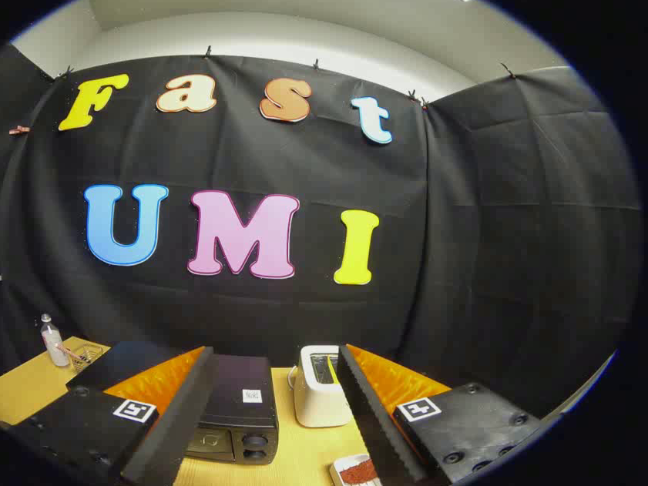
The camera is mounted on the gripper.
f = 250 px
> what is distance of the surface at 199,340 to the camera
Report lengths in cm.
72.3 cm
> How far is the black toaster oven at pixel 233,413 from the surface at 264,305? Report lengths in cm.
56.0 cm
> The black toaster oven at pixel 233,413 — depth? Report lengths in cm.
25.7 cm
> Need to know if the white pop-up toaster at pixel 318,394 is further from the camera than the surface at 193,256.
no
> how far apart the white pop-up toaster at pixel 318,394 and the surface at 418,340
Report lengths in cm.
77.9 cm
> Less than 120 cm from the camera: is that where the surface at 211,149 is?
yes
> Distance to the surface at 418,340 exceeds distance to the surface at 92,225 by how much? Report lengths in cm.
42.6 cm
